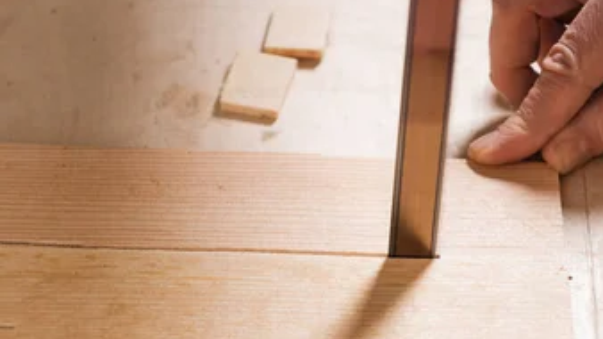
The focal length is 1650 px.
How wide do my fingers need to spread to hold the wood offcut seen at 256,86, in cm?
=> 2.6
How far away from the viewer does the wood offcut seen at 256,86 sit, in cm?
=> 61.1
